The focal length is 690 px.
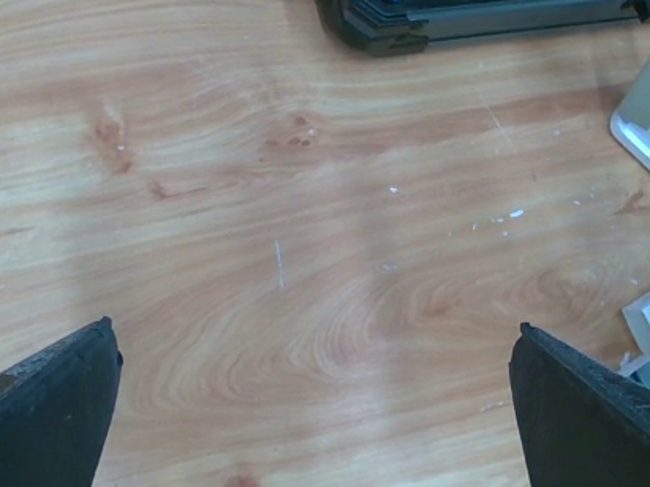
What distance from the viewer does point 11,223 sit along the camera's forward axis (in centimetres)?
30.1

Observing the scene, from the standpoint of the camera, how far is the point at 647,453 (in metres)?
0.088

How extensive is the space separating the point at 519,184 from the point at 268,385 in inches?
6.75

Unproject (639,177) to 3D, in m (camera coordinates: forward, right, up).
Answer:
(0.390, 0.179, 0.037)

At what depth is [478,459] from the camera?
1.111 ft

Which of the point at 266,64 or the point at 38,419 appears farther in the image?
the point at 266,64

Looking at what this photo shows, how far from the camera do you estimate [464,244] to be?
0.355 m

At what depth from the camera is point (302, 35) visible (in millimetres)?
350

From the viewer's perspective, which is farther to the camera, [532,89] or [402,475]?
[532,89]

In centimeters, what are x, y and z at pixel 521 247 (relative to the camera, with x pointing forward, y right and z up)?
(36.3, 10.4, -0.2)

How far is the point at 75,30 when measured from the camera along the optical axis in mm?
321

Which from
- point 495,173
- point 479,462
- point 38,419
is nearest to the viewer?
point 38,419

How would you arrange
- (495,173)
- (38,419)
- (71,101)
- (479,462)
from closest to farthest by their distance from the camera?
(38,419) → (71,101) → (479,462) → (495,173)

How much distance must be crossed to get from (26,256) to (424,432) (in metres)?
0.203

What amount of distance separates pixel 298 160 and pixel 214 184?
43 mm

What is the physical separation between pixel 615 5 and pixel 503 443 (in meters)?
0.232

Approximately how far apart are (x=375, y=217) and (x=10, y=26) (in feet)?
0.636

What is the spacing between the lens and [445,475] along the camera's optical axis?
13.10 inches

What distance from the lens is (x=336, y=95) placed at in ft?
1.148

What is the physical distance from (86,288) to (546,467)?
0.233 metres

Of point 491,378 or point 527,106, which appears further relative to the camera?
point 527,106

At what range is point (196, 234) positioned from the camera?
0.321 metres

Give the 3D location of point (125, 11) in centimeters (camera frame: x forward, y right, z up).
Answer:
(32.9, -9.6, 11.1)
